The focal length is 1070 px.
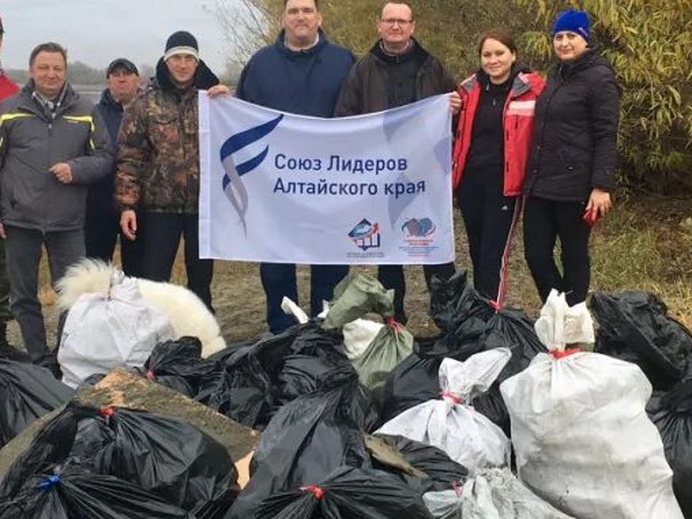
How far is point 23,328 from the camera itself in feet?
18.8

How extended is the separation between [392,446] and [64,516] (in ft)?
3.87

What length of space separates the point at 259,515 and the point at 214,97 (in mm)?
3091

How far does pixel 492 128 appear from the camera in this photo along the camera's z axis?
552 centimetres

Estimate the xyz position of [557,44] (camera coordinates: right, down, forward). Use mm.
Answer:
(1008, -1027, 5153)

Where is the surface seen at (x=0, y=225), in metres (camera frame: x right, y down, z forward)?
(-1.83, -0.18, 5.59)

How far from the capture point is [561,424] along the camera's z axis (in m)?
3.41

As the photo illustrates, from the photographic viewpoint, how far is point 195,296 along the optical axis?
519 centimetres

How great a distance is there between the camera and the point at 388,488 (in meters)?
2.80

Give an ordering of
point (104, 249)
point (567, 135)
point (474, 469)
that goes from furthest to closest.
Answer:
point (104, 249), point (567, 135), point (474, 469)

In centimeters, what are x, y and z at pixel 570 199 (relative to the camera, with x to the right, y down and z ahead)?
(107, -29, 517)

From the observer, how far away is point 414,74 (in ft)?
18.3

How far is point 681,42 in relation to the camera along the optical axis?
7383 mm

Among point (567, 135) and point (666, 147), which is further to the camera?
point (666, 147)

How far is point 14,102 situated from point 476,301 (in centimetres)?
264

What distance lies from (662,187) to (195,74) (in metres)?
5.41

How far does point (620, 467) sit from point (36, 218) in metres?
3.37

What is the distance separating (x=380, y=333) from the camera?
452 cm

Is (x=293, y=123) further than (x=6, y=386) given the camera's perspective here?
Yes

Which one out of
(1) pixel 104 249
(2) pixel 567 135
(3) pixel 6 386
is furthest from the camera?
(1) pixel 104 249

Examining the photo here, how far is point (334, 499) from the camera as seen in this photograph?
2783 millimetres

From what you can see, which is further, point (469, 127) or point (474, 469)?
point (469, 127)

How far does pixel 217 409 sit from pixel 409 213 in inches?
75.2
